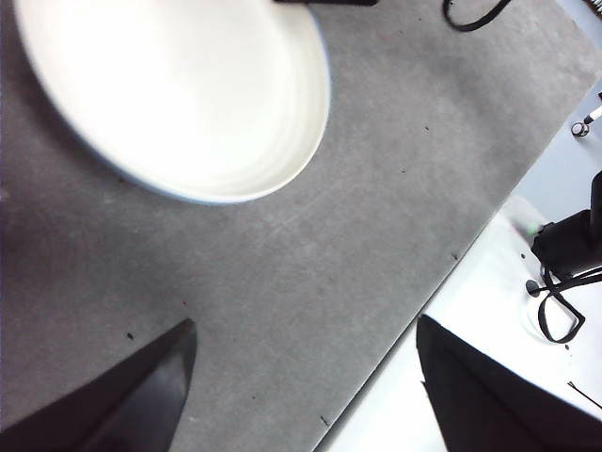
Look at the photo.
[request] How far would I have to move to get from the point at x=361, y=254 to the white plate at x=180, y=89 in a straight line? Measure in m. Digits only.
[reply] 0.213
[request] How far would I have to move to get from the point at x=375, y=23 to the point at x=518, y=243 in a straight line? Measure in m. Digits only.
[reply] 0.325
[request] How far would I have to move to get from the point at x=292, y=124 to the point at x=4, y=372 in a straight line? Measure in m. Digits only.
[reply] 0.276
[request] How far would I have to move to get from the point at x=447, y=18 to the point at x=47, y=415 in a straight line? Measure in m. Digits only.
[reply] 0.686
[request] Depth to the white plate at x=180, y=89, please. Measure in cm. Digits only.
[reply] 32.7
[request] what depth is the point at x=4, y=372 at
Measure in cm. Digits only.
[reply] 26.3
